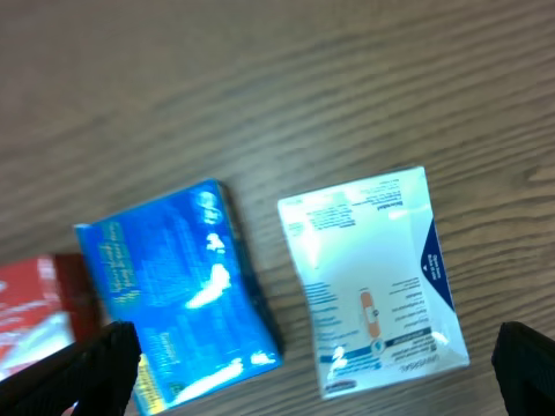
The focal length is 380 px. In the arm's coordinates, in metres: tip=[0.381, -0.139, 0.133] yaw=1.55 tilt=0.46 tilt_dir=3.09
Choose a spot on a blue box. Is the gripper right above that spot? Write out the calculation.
Blue box: at (164, 250)
Spot straight below the gripper: (308, 272)
Offset right in the image: about -0.080 m
Offset up in the image: about 0.013 m
Image right, in the arm's axes = (cos(yaw), sin(yaw)) = (cos(1.55), sin(1.55)) = (0.021, 1.000)
Image up, in the arm's axes = (-sin(yaw), cos(yaw)) = (-1.000, 0.021)
Move = offset right * image right + offset up * image up = -0.080 * (0.021, 1.000) + 0.013 * (-1.000, 0.021) = (-0.015, -0.080) m
Target = tip + move = (0.381, -0.139) + (-0.015, -0.080) = (0.366, -0.219) m
Length of the move = sqrt((-0.015)^2 + (-0.080)^2) = 0.081 m
Lined up (within 0.02 m)? 0.081 >= 0.02, so no
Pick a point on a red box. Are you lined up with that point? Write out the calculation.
Red box: at (20, 306)
Spot straight below the gripper: (308, 272)
Offset right in the image: about -0.164 m
Offset up in the image: about -0.019 m
Image right, in the arm's axes = (cos(yaw), sin(yaw)) = (cos(1.55), sin(1.55)) = (0.021, 1.000)
Image up, in the arm's axes = (-sin(yaw), cos(yaw)) = (-1.000, 0.021)
Move = offset right * image right + offset up * image up = -0.164 * (0.021, 1.000) + (-0.019) * (-1.000, 0.021) = (0.016, -0.164) m
Target = tip + move = (0.381, -0.139) + (0.016, -0.164) = (0.397, -0.303) m
Length of the move = sqrt(0.016^2 + (-0.164)^2) = 0.165 m
Lined up (within 0.02 m)? 0.165 >= 0.02, so no
